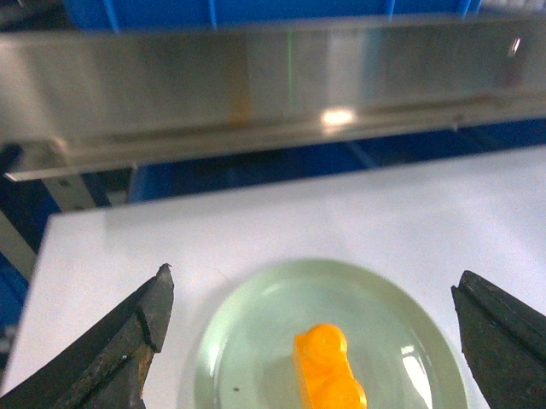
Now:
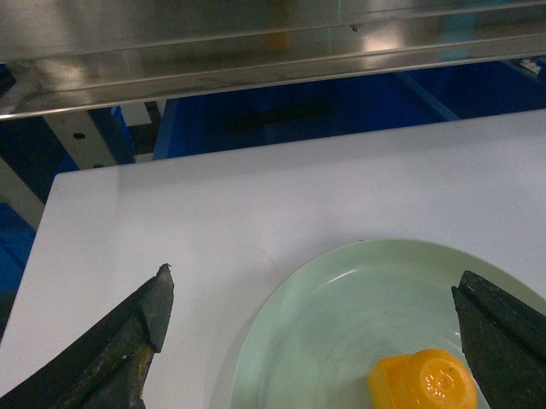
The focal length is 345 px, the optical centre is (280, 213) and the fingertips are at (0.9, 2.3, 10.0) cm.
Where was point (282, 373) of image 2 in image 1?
[232, 358]
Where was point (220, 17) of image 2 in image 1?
[193, 107]
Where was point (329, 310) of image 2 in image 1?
[268, 312]
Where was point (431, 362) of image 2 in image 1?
[321, 330]
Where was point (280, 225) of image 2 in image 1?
[236, 251]
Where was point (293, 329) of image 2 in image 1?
[240, 326]
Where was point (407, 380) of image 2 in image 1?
[307, 344]
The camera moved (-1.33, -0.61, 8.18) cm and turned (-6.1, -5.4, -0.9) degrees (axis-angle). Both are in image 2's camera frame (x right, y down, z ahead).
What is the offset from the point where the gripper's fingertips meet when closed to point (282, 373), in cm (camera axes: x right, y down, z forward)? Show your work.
In image 1: (232, 358)
Lens distortion: small
With the camera's turn undone = (232, 358) rotated by (6.1, 5.4, 0.9) degrees = (264, 315)
Shift in y = 315 − 373 = -58 px
Pixels from centre = 315 − 213 = 102 px
Depth = (focal length × move down − pixels from centre × move ahead) / shift = (345 × (-0.61) − 102 × 8.18) / (-58) = (-210.45 − 834.36) / (-58) = -1044.81 / (-58) = 18.0 cm
Right of the camera = (x − centre x) × depth / focal length = (282 − 280) × 18.0 / 345 = 0.1 cm
Down from the camera = (y − centre y) × depth / focal length = (373 − 213) × 18.0 / 345 = 8.3 cm
Offset = (right, down, depth) − fingertips = (0.1, 8.3, 18.0) − (0.9, 2.3, 10.0) = (-0.8, 6.0, 8.0) cm
Between the fingers? no
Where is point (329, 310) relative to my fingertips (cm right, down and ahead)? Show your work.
In image 1: (268, 312)
Lens distortion: small
With the camera's turn undone = (268, 312) rotated by (6.1, 5.4, 0.9) degrees = (299, 273)
Shift in y = 273 − 310 = -37 px
Pixels from centre = 273 − 213 = 60 px
Depth = (focal length × move down − pixels from centre × move ahead) / shift = (345 × (-0.61) − 60 × 8.18) / (-37) = (-210.45 − 490.8) / (-37) = -701.25 / (-37) = 19.0 cm
Right of the camera = (x − centre x) × depth / focal length = (329 − 280) × 19.0 / 345 = 2.7 cm
Down from the camera = (y − centre y) × depth / focal length = (310 − 213) × 19.0 / 345 = 5.3 cm
Offset = (right, down, depth) − fingertips = (2.7, 5.3, 19.0) − (0.9, 2.3, 10.0) = (1.8, 3.0, 9.0) cm
Between the fingers? no
